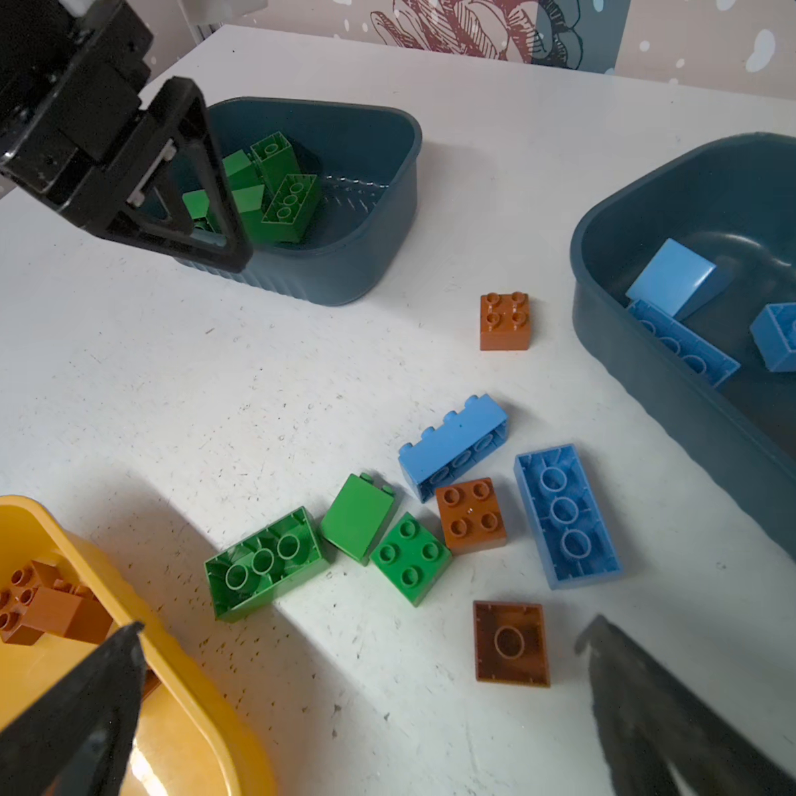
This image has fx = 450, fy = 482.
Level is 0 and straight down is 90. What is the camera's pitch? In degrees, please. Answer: 59°.
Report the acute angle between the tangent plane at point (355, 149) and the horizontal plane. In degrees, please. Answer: 85°.
